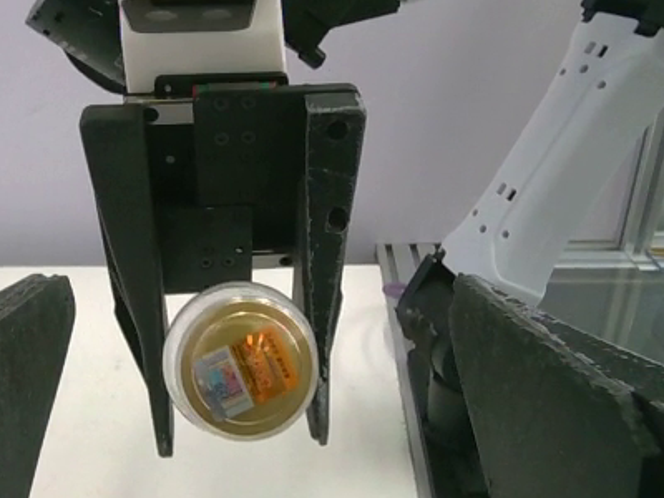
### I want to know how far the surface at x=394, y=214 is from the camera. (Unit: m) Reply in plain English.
The depth is 0.796 meters.

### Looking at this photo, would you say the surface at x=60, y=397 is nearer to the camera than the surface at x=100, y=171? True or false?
false

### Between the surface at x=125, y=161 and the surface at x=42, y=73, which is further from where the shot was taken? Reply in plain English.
Looks like the surface at x=42, y=73.

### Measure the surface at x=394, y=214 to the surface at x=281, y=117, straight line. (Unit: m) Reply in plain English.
About 0.569 meters apart.

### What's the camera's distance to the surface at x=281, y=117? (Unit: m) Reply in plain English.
Estimated at 0.234 meters.

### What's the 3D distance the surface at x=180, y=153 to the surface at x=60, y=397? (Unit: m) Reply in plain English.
Straight line: 0.407 meters.

